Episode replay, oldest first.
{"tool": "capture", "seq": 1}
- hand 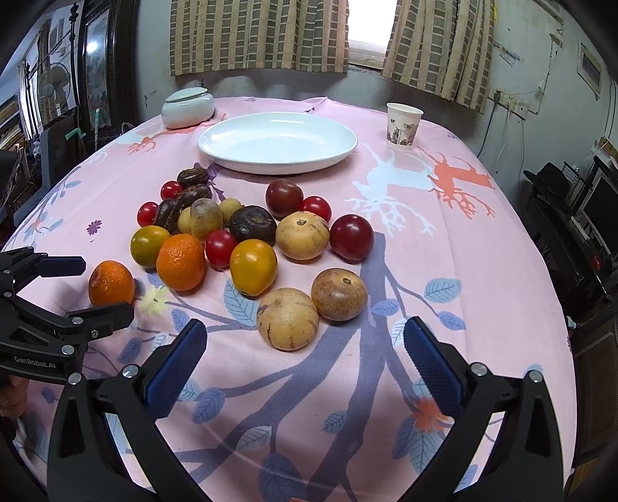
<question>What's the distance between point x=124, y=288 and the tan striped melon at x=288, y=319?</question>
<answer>5.3 in</answer>
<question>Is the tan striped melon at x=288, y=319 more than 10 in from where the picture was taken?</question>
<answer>no</answer>
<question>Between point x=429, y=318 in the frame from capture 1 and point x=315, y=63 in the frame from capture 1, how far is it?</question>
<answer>39.7 in</answer>
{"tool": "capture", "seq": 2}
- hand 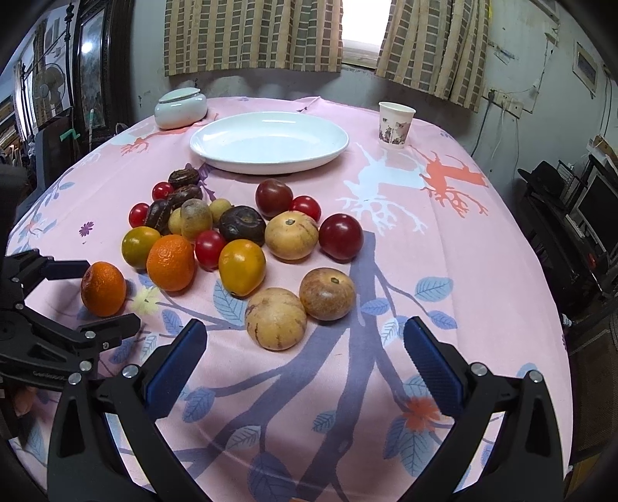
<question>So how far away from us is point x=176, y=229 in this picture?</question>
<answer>8.2 in</answer>
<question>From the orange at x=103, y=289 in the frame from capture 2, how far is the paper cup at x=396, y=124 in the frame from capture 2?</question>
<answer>18.9 in</answer>
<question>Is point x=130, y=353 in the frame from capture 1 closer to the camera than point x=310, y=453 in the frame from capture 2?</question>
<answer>no</answer>
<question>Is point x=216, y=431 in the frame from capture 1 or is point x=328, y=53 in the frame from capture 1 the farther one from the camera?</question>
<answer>point x=328, y=53 in the frame from capture 1</answer>
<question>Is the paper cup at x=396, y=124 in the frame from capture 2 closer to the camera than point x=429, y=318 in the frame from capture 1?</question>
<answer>no</answer>
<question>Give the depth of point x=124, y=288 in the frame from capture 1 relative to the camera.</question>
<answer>5.8 in</answer>
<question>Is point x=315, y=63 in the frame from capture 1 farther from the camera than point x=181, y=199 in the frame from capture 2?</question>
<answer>yes</answer>
